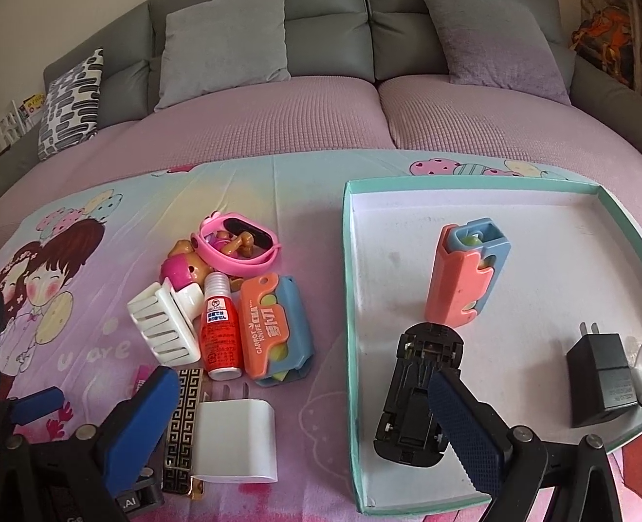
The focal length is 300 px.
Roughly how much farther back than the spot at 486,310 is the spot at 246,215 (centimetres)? 9.9 centimetres
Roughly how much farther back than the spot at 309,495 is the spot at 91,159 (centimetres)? 44.5 centimetres
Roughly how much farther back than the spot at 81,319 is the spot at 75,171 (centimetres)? 33.5 centimetres
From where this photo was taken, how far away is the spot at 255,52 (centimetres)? 64.8 centimetres
